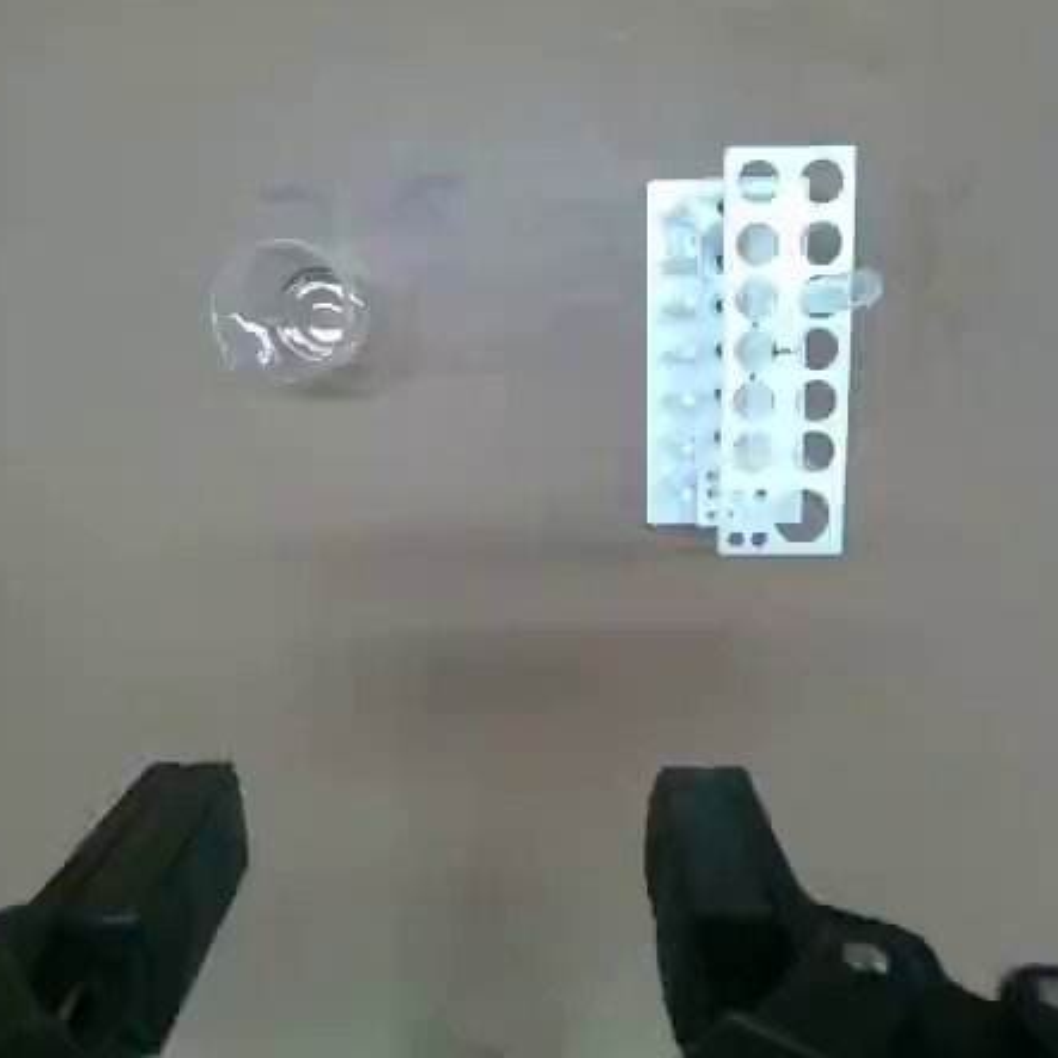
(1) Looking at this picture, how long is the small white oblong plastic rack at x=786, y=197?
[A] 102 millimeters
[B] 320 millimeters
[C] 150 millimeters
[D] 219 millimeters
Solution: [D] 219 millimeters
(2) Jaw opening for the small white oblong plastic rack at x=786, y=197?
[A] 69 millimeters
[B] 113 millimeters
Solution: [A] 69 millimeters
